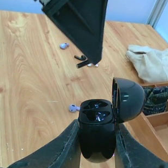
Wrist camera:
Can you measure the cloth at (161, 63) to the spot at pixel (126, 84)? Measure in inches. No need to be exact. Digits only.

18

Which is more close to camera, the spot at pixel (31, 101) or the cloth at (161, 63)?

spot at pixel (31, 101)

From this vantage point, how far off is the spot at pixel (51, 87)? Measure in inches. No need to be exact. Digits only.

19

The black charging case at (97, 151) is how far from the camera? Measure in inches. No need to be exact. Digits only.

4

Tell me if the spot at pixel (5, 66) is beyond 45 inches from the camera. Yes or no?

No.

